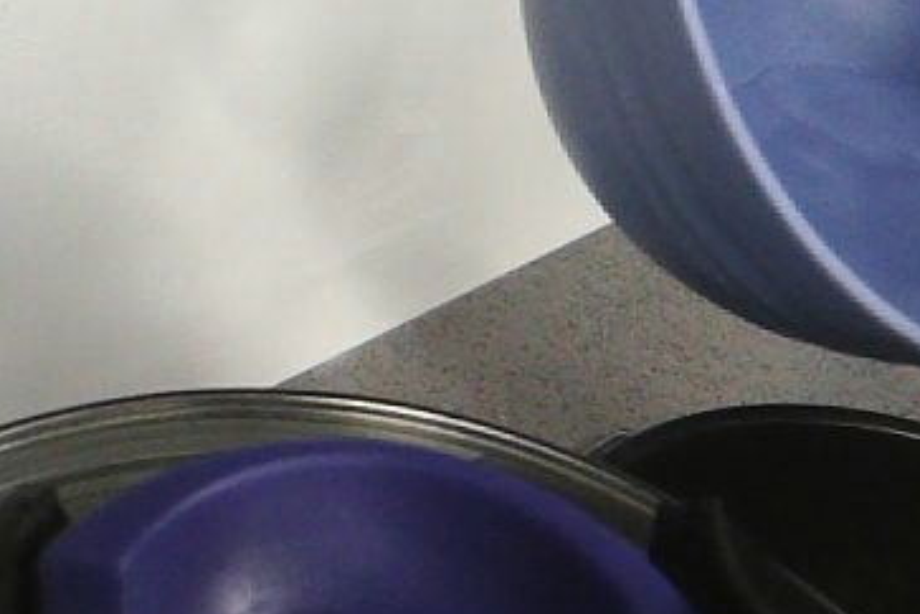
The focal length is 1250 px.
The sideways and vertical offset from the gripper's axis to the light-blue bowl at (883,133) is eleven centimetres to the right and zero centimetres up.
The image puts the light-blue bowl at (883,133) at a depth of twenty-five centimetres.
